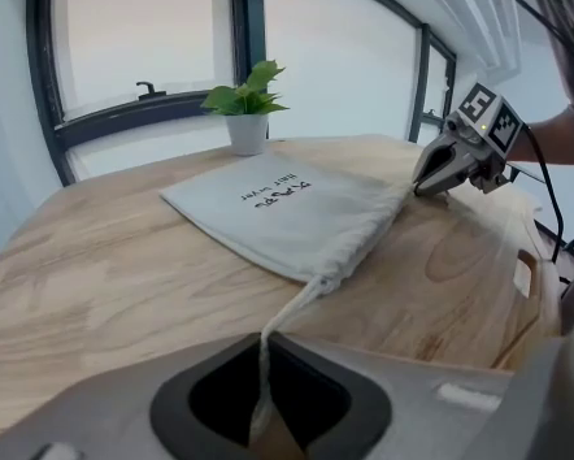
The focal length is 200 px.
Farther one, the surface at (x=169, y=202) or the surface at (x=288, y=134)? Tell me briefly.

Looks like the surface at (x=288, y=134).

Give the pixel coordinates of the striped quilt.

I don't see the striped quilt anywhere in the frame.

